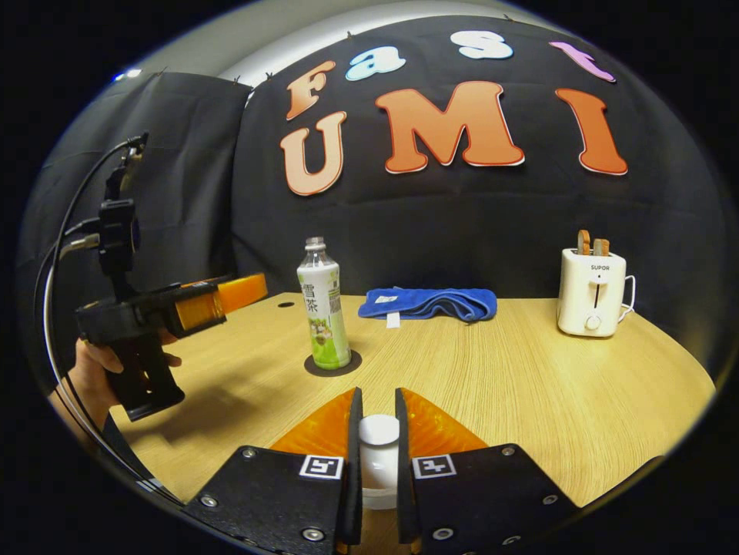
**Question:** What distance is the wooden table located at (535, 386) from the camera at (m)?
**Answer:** ~0.227 m

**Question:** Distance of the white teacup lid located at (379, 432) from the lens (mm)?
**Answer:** ~98 mm

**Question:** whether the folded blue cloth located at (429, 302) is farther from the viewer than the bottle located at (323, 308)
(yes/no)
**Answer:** yes

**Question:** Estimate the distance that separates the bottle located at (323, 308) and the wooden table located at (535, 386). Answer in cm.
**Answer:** ~31.0 cm

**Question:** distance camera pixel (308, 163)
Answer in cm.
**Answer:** ~73.1 cm

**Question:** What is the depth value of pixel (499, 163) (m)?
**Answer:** ~0.471 m

